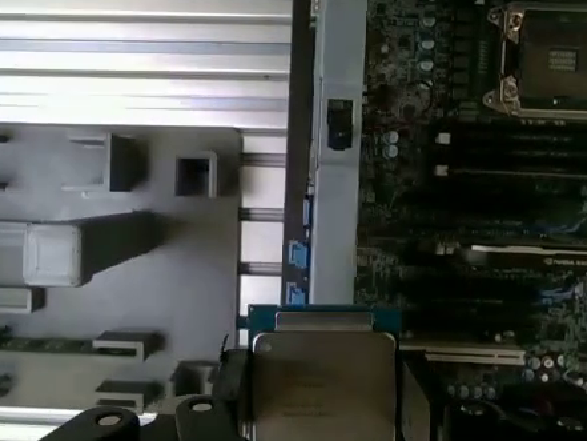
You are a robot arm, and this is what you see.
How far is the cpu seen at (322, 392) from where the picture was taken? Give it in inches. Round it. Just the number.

6

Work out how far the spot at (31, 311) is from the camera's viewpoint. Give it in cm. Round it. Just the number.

37

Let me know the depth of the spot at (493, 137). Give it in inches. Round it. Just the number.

14

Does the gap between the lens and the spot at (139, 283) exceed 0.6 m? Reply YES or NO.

NO

